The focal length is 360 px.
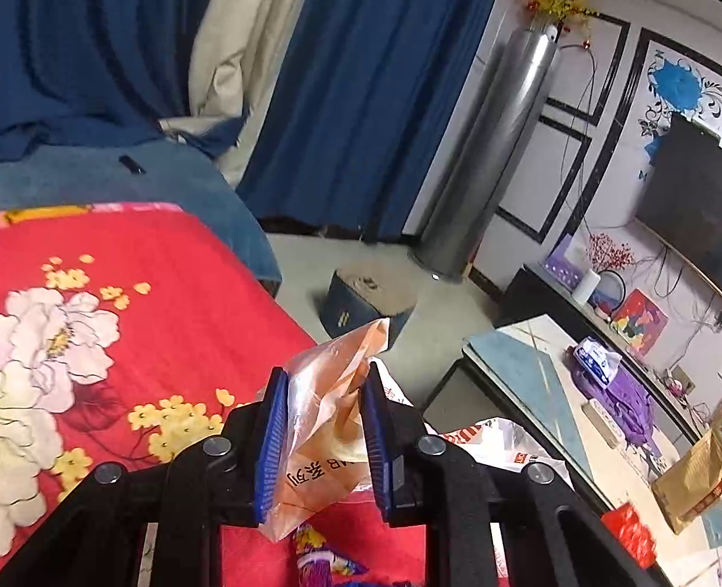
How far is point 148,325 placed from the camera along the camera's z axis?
0.963 feet

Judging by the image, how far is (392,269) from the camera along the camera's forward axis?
219.2 cm

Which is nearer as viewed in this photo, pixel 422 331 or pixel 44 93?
pixel 44 93

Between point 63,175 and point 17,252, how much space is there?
62.6 cm

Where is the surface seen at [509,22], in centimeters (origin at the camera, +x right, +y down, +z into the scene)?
(108.9, -184.4, 180.4)

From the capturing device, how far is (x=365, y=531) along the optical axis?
226mm

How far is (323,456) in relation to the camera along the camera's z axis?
4.68 inches

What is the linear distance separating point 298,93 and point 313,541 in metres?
1.683

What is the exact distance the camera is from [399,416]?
90mm

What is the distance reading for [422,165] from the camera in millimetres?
2105

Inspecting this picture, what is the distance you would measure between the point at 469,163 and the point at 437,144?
0.814ft

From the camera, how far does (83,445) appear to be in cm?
17.7

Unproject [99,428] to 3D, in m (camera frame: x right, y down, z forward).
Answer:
(-0.186, 0.099, 0.196)

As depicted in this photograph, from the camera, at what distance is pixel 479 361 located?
832 millimetres

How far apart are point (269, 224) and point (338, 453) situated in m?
1.895

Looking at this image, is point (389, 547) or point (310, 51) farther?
point (310, 51)

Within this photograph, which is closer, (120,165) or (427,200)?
(120,165)
